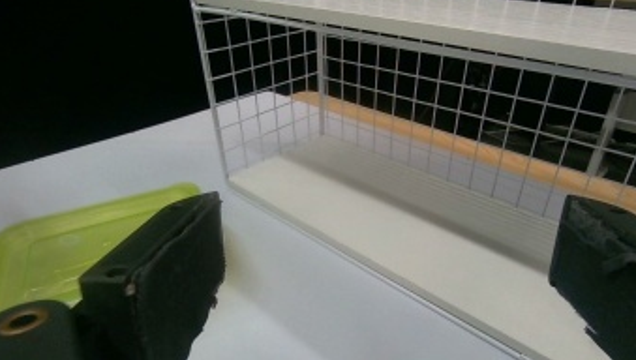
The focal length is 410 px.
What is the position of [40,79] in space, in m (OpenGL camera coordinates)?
(-0.464, 0.168, -0.721)

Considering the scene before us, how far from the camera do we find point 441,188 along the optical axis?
16.55 inches

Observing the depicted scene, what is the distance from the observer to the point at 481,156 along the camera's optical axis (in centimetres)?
48.8

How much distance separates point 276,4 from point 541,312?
299mm

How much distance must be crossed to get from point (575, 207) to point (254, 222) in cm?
34.7

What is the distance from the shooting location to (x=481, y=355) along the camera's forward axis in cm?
26.3

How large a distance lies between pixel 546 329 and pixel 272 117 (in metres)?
0.49

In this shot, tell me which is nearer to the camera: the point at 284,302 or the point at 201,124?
the point at 284,302

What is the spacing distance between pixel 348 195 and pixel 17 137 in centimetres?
62.1

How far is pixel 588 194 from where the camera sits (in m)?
0.41

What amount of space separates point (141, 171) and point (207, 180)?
8.9 centimetres

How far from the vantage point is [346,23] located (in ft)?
0.93

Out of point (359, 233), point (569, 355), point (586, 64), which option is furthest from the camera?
point (359, 233)

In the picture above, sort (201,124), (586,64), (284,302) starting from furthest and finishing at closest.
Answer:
1. (201,124)
2. (284,302)
3. (586,64)

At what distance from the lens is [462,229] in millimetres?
359

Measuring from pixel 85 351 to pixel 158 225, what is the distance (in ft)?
0.08

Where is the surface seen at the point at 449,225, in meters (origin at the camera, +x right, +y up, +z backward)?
(0.121, -0.042, -0.365)

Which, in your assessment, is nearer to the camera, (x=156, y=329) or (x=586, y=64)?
(x=156, y=329)

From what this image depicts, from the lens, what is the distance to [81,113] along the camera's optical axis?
0.77m

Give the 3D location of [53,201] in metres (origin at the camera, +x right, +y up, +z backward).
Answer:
(-0.282, -0.024, -0.454)

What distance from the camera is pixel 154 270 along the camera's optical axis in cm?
6.6

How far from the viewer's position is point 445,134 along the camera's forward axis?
0.55 meters

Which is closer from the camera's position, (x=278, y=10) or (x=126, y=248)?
(x=126, y=248)
